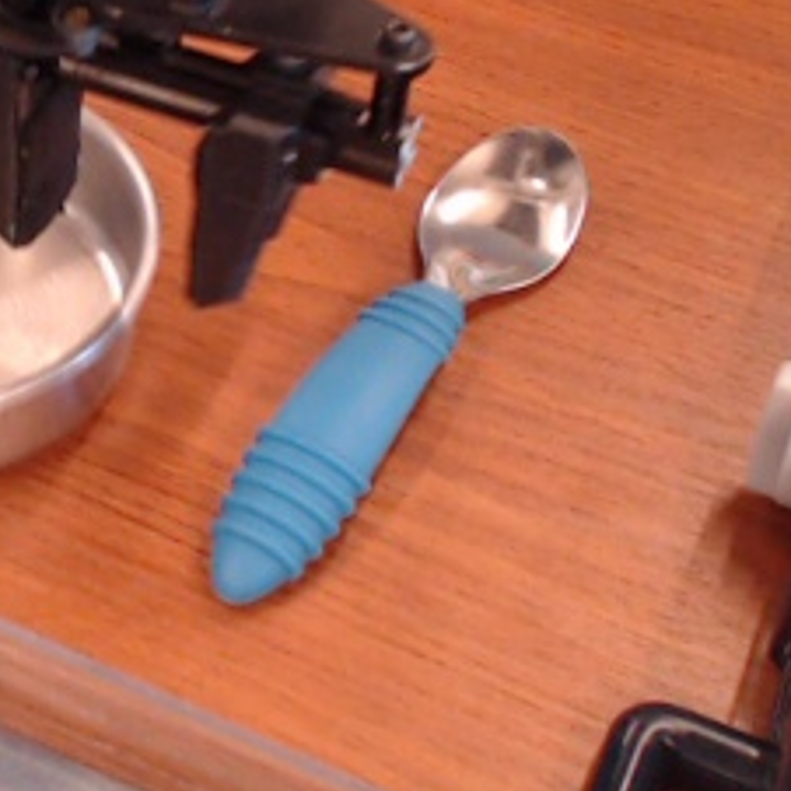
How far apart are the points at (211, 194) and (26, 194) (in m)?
0.05
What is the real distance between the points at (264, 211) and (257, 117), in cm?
1.9
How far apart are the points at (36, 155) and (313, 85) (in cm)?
6.7
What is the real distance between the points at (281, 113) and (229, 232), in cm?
2.8
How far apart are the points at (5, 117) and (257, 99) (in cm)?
5.0
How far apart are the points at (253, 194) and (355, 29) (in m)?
0.04
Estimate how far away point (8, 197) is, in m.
0.41
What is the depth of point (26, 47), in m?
0.39
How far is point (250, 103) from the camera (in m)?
0.37
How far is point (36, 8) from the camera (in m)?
0.39
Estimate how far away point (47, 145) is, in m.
0.42
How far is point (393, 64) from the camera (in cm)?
35.7
